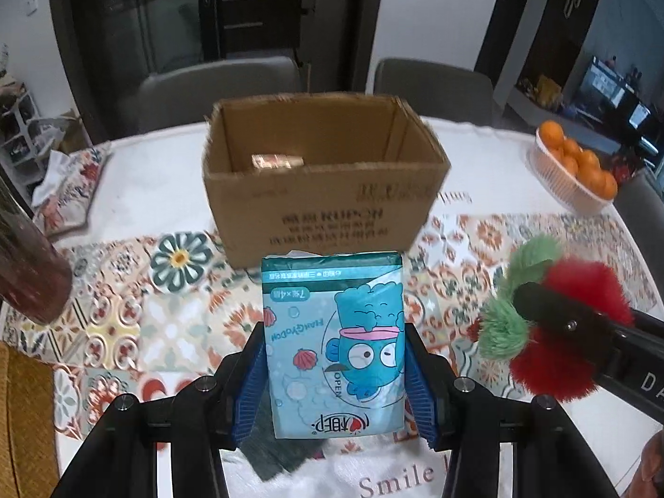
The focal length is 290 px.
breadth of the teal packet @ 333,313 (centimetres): 5
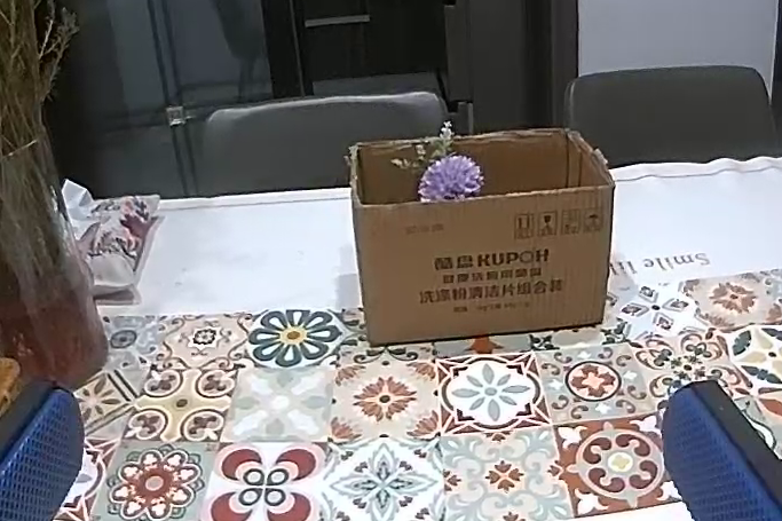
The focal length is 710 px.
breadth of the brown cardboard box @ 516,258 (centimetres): 23
